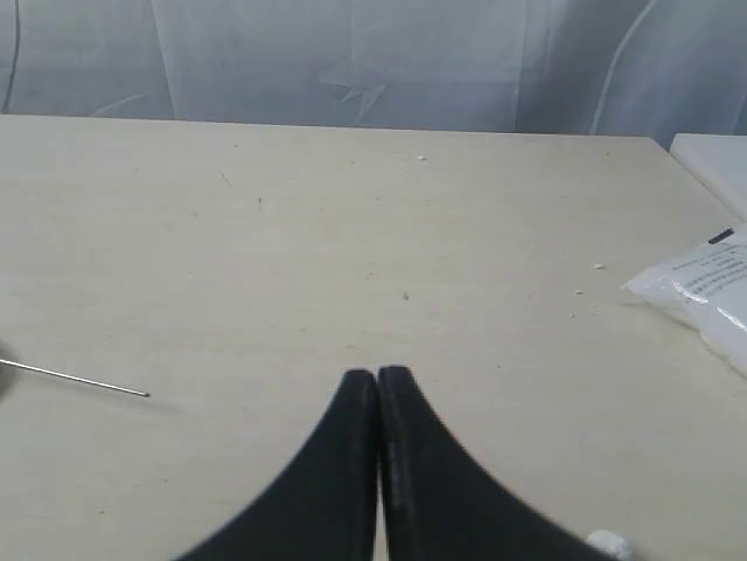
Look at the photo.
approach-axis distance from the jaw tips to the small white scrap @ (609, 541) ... 10.2 centimeters
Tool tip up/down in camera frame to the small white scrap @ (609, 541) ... down
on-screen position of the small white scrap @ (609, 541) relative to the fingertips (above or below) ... below
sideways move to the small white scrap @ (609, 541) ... 10.9 centimeters right
